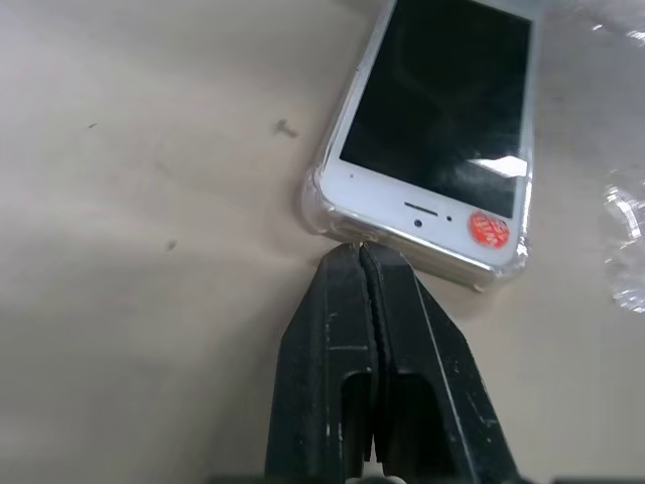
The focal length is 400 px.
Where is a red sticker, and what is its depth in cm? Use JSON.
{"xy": [489, 229], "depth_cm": 10.6}
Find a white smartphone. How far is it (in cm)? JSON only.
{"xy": [428, 153], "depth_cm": 11.3}
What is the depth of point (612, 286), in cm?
11.6
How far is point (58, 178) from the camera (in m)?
0.100
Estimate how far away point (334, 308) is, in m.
0.067
